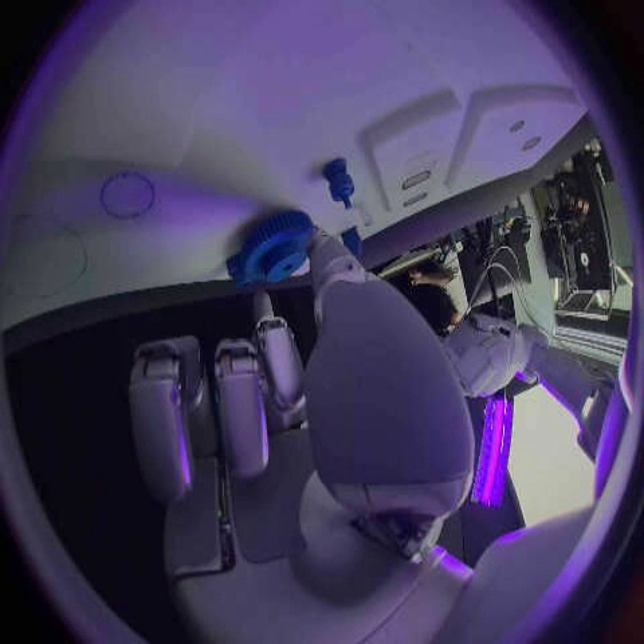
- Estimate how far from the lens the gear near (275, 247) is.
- 11.3 cm.
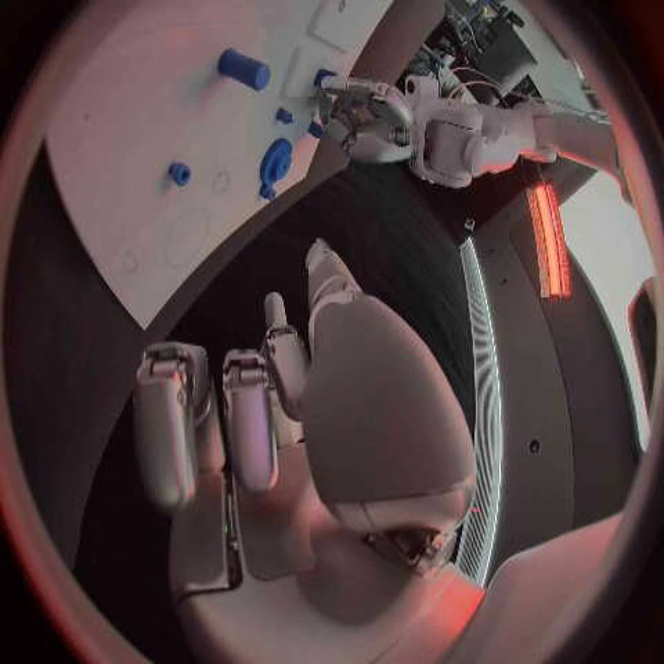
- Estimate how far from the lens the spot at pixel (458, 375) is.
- 127.7 cm.
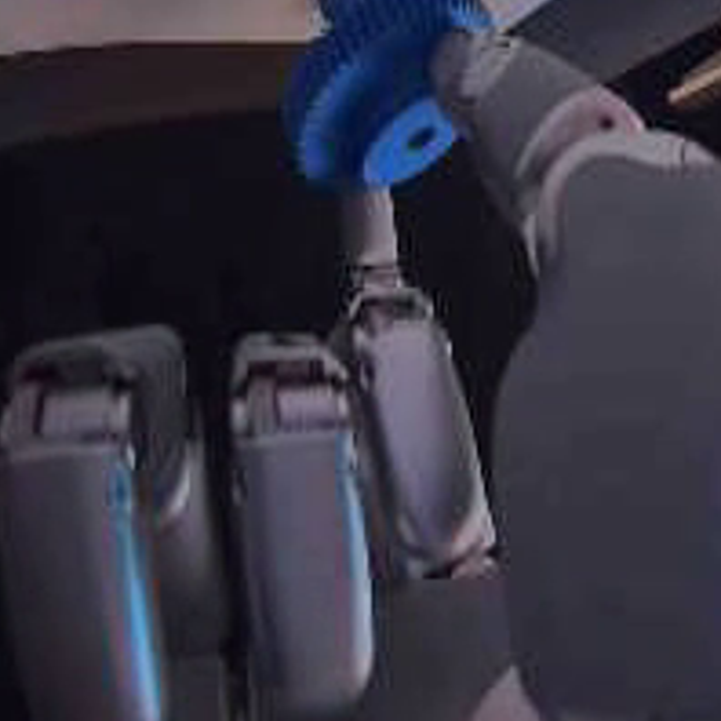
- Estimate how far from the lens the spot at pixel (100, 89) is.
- 18.7 cm.
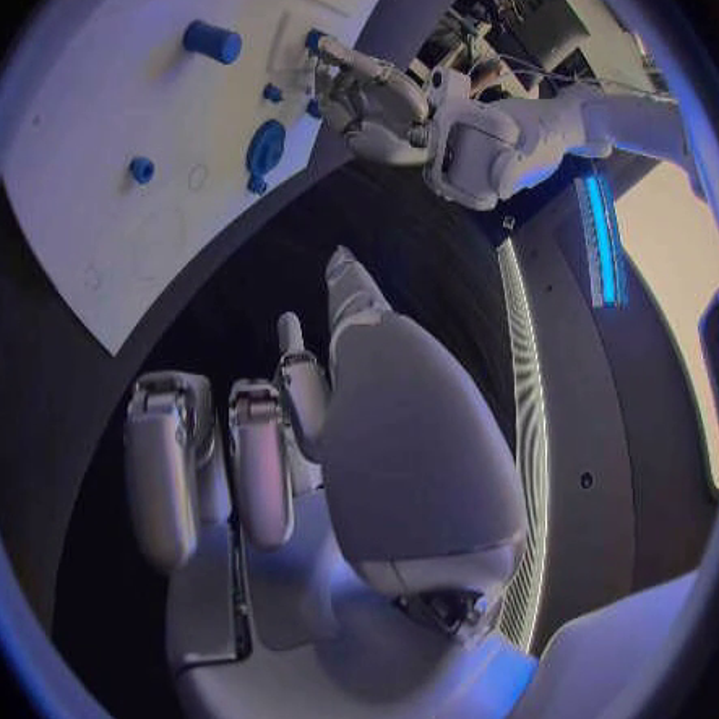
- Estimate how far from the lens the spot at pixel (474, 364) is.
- 131.5 cm.
